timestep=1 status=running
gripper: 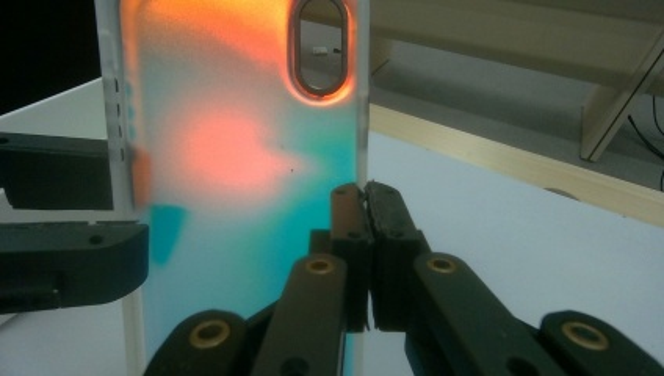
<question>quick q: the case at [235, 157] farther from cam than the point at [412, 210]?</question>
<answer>no</answer>
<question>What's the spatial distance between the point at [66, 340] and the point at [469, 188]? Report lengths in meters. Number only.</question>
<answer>0.365</answer>
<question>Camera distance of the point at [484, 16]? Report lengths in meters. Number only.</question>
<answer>1.434</answer>
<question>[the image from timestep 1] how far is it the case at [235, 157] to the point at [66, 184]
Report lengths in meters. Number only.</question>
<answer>0.054</answer>
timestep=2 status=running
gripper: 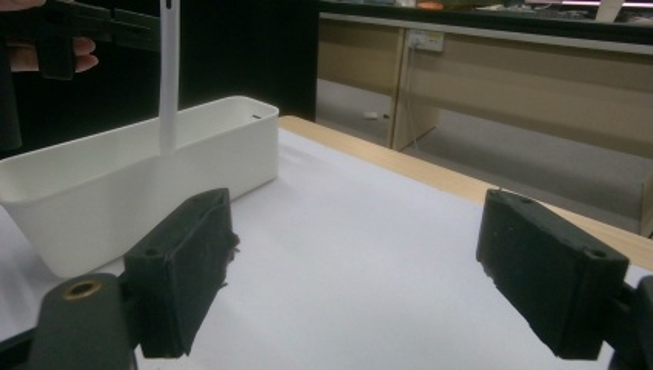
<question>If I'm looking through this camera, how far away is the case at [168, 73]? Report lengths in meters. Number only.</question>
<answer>0.215</answer>
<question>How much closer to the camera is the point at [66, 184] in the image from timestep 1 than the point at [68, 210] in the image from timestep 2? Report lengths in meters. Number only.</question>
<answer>0.163</answer>
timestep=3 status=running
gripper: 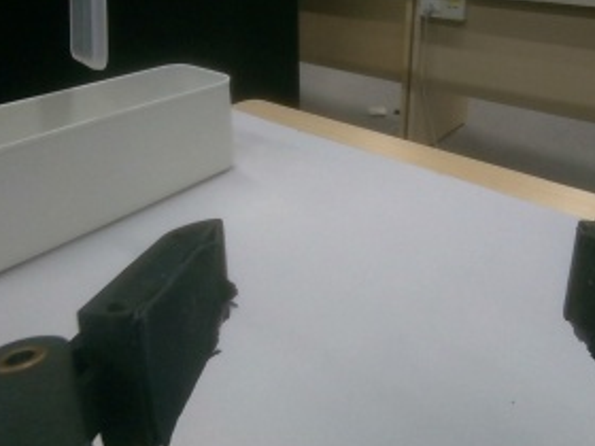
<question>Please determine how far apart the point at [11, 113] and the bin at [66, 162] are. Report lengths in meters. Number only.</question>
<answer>0.088</answer>
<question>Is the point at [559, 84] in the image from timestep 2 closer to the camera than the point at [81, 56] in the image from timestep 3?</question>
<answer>no</answer>
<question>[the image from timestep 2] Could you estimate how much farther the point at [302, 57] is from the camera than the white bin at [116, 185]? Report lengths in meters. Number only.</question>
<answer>1.141</answer>
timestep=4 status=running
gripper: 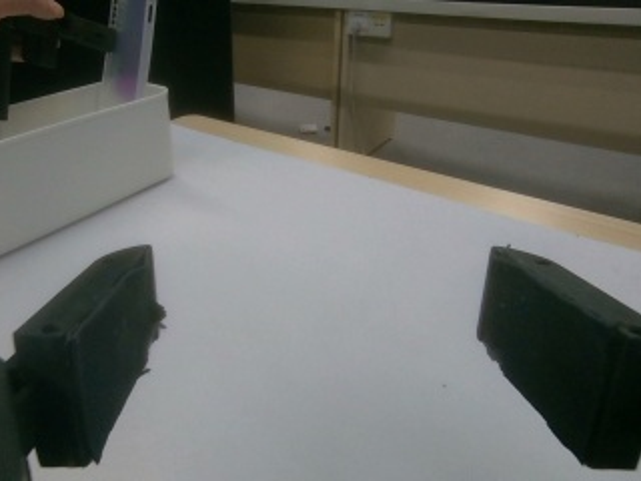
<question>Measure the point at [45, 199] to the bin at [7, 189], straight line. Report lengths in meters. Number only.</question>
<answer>0.033</answer>
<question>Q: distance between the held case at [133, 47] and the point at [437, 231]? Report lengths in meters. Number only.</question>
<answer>0.336</answer>
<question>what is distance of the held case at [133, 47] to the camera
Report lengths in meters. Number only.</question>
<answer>0.405</answer>
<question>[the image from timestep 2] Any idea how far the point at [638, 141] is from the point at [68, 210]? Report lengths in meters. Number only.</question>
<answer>1.797</answer>
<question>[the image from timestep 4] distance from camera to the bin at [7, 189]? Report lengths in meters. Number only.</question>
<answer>0.324</answer>
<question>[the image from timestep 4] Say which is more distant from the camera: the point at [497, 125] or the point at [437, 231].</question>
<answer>point at [497, 125]</answer>
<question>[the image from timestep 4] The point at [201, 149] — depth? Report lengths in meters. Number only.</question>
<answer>0.544</answer>
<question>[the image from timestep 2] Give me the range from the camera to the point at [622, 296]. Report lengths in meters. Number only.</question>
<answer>0.066</answer>
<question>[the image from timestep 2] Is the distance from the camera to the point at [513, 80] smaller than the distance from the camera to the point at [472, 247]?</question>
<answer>no</answer>
